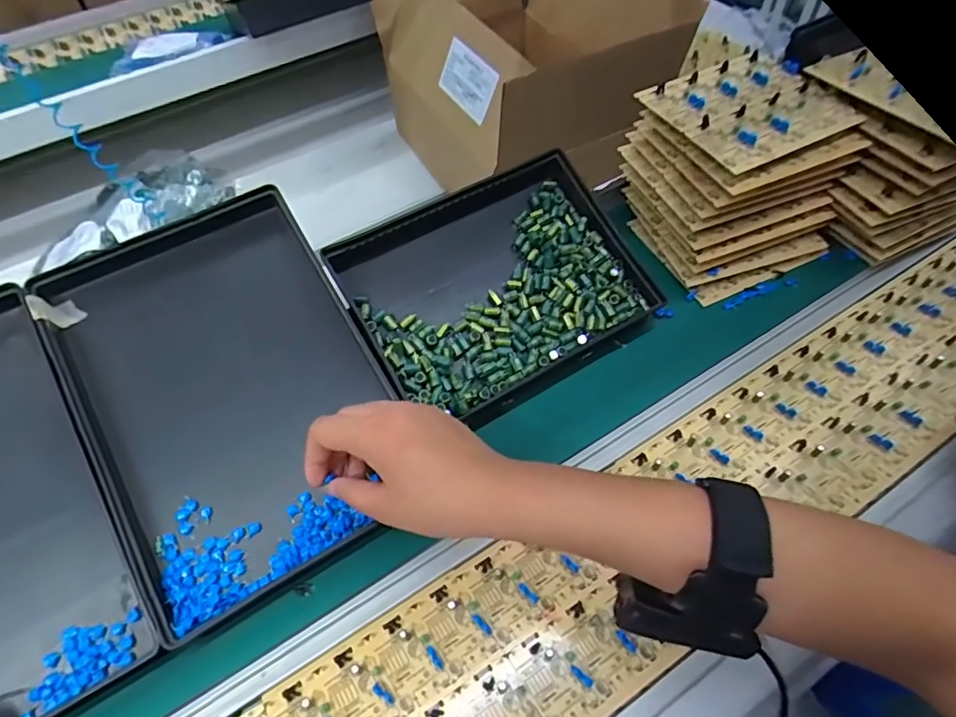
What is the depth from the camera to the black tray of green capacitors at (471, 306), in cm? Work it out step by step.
Edges: (372, 352), (606, 216)
Real size across the line of sight: about 22.4 cm
Apparent size = sqrt((606 - 372)^2 + (352 - 216)^2) = 271 px
Focal length: about 540 px
Distance from the camera = focal length * real size / apparent size = 540 * 22.4 / 271 = 44.6 cm
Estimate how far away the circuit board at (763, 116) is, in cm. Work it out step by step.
Edges: (635, 94), (862, 119)
Real size across the line of sight: about 18.9 cm
Apparent size = sqrt((862 - 635)^2 + (119 - 94)^2) = 228 px
Distance from the camera = focal length * real size / apparent size = 540 * 18.9 / 228 = 44.8 cm
